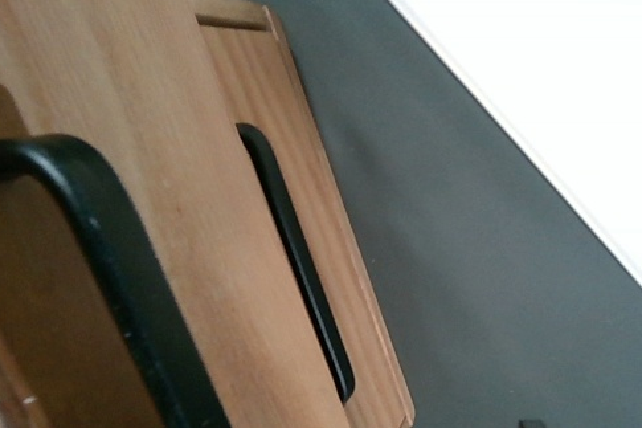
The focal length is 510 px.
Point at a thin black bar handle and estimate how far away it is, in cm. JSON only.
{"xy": [269, 171], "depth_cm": 26.1}
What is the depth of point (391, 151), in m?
0.370
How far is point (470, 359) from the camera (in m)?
0.407
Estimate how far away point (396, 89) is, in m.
0.354
